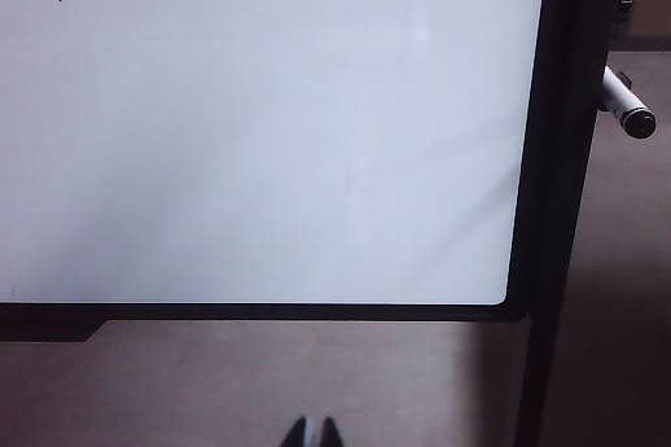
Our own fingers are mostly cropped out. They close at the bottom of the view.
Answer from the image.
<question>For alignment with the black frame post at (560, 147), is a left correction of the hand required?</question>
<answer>No</answer>
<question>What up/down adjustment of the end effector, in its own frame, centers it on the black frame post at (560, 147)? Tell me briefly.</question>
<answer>Move the gripper 83 mm down.</answer>
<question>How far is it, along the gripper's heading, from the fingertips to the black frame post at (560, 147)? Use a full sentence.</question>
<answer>The forward distance from the fingertips along the gripper's pointing direction to the black frame post at (560, 147) is 268 mm.</answer>
